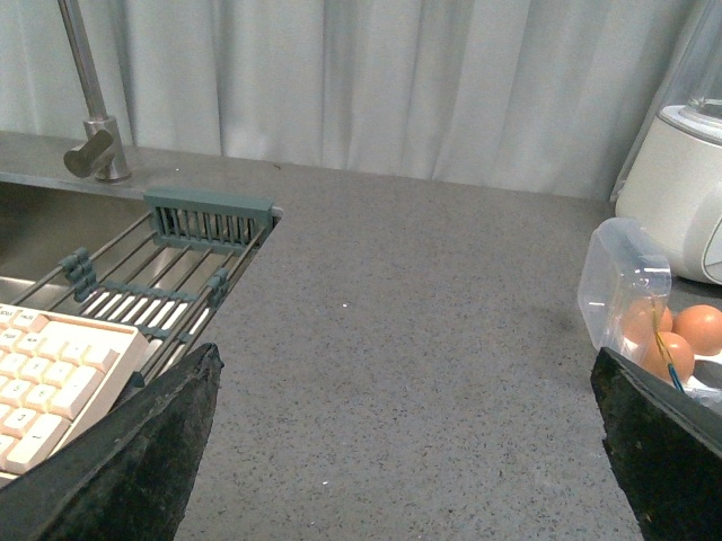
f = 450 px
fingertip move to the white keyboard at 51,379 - left: 22.3 cm / down: 14.7 cm / forward: 15.2 cm
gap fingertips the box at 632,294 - 27.2 cm
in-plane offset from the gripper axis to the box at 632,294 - right: 17.7 cm / down: 9.8 cm
